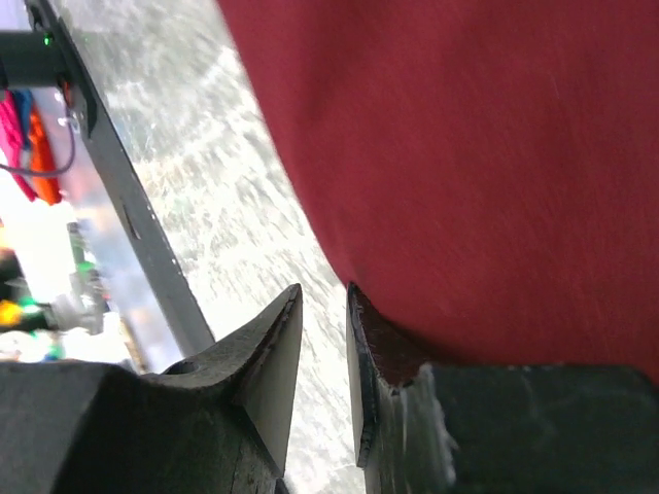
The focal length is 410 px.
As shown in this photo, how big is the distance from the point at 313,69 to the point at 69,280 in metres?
1.128

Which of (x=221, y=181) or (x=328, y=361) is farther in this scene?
(x=221, y=181)

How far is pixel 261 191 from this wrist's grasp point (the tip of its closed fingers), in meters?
0.100

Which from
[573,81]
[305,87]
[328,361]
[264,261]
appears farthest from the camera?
[264,261]

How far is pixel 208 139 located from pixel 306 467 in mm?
245

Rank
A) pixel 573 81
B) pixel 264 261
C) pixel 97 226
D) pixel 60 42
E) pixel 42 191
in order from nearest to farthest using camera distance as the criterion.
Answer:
pixel 573 81 → pixel 264 261 → pixel 60 42 → pixel 97 226 → pixel 42 191

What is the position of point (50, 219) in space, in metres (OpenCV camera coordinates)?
(-0.755, -0.067, 1.055)

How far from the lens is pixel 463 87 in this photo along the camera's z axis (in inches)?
3.96

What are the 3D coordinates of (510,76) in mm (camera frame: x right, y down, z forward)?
(40, -39, 93)

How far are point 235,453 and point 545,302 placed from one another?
0.082m

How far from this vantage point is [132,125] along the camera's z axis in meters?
0.376

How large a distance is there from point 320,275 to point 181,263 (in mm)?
228

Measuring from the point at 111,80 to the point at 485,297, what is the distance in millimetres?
415

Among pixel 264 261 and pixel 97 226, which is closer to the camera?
pixel 264 261

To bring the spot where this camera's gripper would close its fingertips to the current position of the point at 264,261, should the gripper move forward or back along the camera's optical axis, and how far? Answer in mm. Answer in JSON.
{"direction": "forward", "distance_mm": 103}

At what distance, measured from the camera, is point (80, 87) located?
0.450 meters

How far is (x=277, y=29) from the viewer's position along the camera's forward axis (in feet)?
0.451

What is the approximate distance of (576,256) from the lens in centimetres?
9.8

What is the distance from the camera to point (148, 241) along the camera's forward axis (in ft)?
1.440

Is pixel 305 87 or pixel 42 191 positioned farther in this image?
pixel 42 191

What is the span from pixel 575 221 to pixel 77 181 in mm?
807

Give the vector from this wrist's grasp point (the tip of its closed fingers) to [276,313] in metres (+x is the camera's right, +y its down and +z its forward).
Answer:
(-0.012, 0.001, -0.036)

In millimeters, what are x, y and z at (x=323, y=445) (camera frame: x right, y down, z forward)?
(-9, 132, 266)

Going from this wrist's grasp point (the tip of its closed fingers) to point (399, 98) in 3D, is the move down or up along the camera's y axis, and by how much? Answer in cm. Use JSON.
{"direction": "up", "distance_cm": 5.9}

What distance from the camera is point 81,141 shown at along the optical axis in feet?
1.860

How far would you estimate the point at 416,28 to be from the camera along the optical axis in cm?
10.5

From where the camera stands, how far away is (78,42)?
43.8cm
